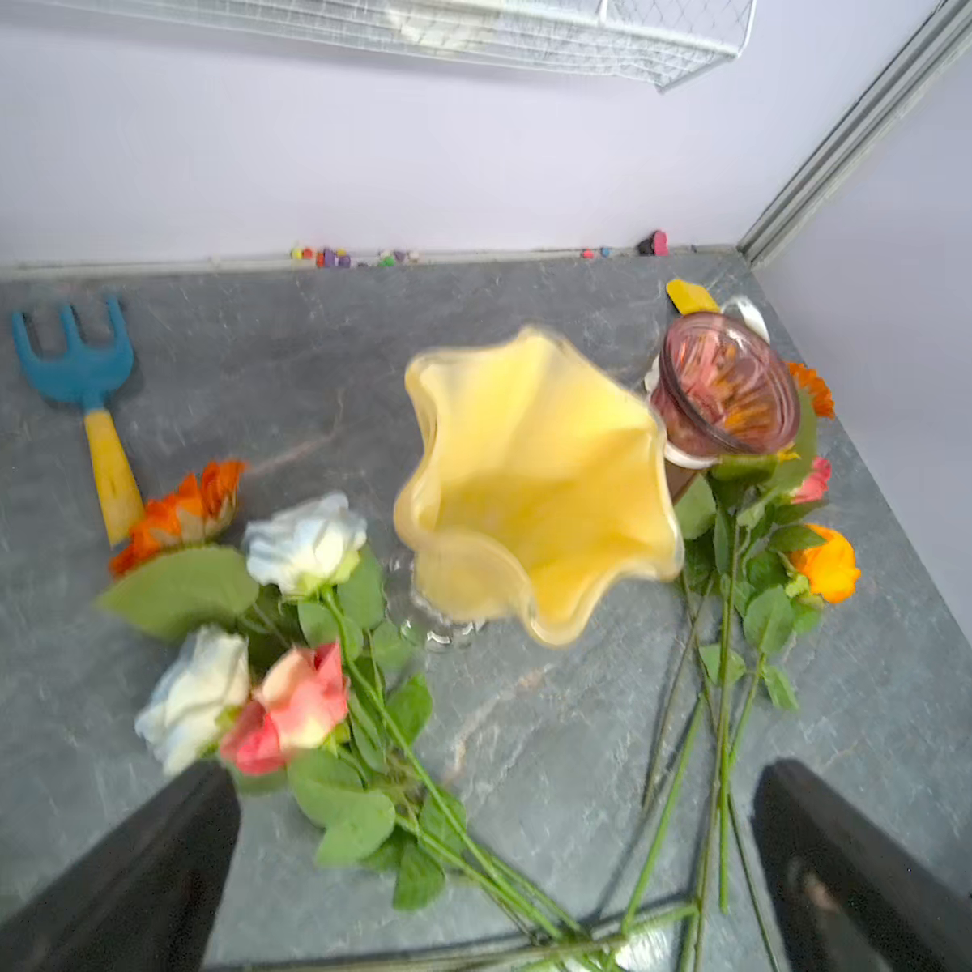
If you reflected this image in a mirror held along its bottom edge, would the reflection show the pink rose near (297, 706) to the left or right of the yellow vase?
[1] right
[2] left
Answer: 2
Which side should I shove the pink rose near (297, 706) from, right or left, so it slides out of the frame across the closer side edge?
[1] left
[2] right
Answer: 2
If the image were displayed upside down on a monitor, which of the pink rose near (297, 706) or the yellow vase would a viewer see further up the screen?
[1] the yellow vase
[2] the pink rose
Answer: 2
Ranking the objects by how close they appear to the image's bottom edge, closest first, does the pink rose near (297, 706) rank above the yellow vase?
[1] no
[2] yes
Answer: 2
